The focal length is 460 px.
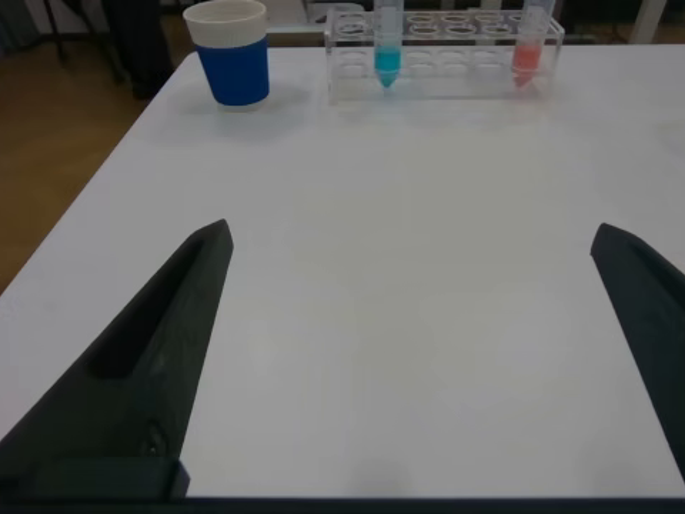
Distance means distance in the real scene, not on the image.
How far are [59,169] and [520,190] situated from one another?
1.874 metres

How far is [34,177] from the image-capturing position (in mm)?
1752

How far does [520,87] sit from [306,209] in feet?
0.973

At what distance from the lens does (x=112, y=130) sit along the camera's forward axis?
6.545 feet

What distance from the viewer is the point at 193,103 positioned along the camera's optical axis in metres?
0.509

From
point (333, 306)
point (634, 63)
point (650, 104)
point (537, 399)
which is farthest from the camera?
point (634, 63)

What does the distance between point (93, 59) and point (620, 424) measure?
9.955 feet

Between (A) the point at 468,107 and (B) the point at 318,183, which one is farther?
(A) the point at 468,107

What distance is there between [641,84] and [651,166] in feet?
0.603

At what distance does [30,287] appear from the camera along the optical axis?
32.0 cm

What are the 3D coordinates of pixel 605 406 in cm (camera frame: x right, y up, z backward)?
(14.0, -7.9, -23.4)

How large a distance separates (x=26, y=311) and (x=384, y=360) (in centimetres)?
22.9

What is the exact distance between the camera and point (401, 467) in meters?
0.220

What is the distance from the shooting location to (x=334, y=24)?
0.486m

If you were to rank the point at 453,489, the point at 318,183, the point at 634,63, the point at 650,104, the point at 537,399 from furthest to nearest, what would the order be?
the point at 634,63
the point at 650,104
the point at 318,183
the point at 537,399
the point at 453,489

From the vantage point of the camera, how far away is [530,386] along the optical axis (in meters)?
0.245

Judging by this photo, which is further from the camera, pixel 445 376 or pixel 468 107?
pixel 468 107

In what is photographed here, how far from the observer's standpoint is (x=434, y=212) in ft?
1.168

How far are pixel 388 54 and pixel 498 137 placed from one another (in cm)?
14.1

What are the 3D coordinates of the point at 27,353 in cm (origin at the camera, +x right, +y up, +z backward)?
(-18.3, -5.6, -28.1)

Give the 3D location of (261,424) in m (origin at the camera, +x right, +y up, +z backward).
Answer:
(-0.041, -0.086, -0.240)

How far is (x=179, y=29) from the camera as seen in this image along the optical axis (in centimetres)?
296.5

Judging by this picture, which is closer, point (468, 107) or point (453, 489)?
point (453, 489)
